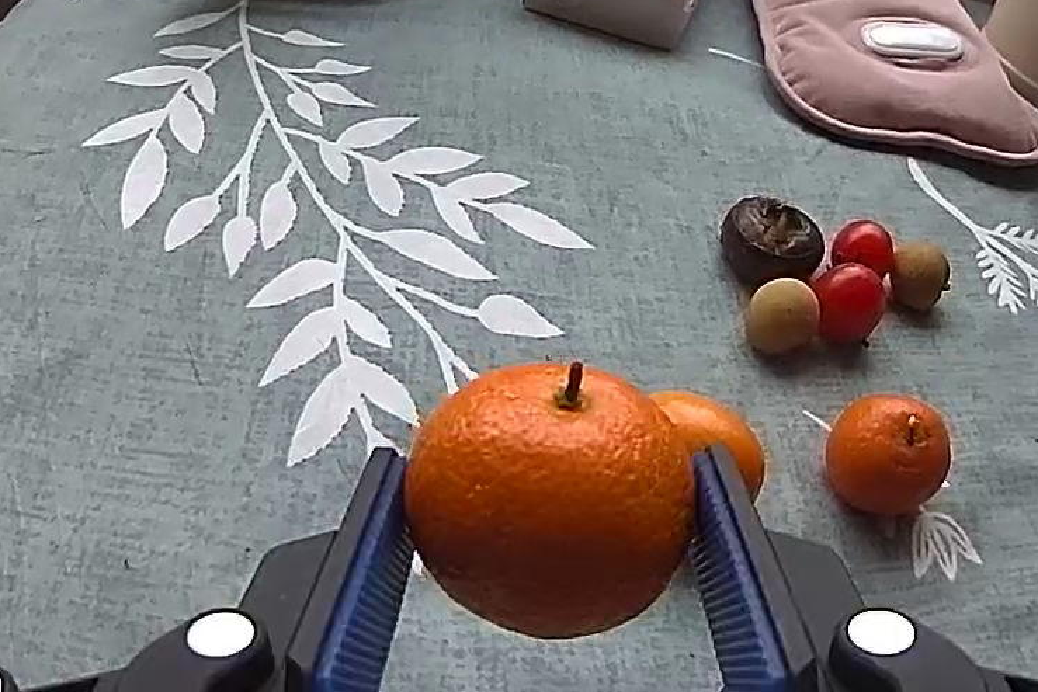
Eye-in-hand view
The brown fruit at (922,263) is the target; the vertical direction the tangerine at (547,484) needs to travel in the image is up.
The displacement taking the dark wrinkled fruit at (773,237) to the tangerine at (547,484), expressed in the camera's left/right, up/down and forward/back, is 86 millimetres left, 33 millimetres down and 221 millimetres back.
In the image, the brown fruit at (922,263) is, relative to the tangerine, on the right.
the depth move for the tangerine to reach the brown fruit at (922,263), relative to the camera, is farther
